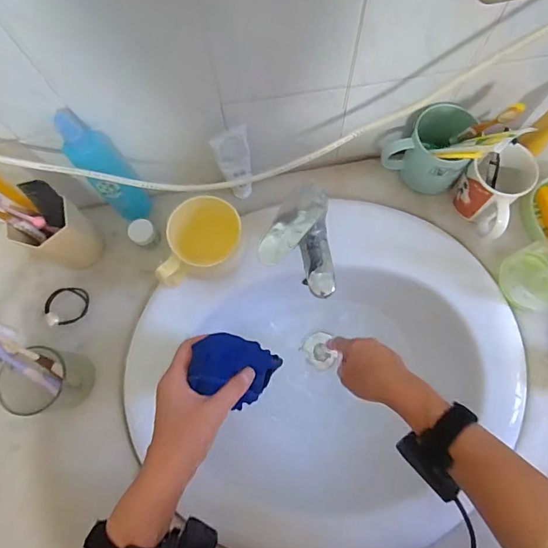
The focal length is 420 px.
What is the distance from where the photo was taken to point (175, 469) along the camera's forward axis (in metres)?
0.366

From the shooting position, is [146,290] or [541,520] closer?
[541,520]

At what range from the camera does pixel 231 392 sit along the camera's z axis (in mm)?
397

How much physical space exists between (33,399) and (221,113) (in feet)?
1.270

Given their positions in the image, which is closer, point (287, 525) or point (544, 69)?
point (544, 69)

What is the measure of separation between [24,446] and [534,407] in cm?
63.5

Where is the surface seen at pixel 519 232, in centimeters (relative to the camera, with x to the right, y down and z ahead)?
(34.7, -5.9, 56.0)

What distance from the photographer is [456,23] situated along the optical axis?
0.399m

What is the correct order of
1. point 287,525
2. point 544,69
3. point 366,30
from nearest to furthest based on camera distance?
point 366,30, point 544,69, point 287,525

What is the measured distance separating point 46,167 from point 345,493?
558 mm

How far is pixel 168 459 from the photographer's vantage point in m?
0.365

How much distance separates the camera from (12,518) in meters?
0.522

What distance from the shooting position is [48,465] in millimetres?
542

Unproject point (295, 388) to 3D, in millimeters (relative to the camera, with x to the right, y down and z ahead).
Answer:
(36, 176, 663)

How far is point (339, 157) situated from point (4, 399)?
0.515 m

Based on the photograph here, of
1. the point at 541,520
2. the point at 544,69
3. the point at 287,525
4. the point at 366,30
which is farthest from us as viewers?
the point at 287,525

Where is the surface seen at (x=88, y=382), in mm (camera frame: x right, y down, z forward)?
(-235, 136, 565)

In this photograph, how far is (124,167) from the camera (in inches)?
21.08

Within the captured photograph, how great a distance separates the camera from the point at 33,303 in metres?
0.594

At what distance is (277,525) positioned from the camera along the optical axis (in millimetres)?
591

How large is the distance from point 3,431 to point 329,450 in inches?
16.47

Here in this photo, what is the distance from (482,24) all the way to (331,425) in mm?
557
